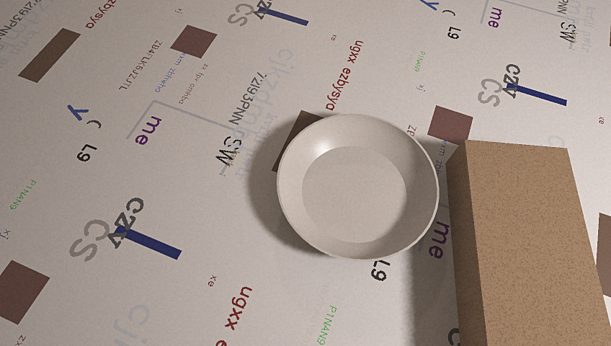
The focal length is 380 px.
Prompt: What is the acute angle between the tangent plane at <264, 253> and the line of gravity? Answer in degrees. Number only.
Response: 90

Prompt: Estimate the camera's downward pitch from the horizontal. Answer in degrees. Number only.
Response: 64

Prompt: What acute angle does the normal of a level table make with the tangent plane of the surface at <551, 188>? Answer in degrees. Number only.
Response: 90

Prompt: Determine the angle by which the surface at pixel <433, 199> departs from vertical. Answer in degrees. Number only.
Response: 26

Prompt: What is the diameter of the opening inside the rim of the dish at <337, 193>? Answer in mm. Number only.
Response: 140

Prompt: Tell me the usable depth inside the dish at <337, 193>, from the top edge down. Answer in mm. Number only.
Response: 24

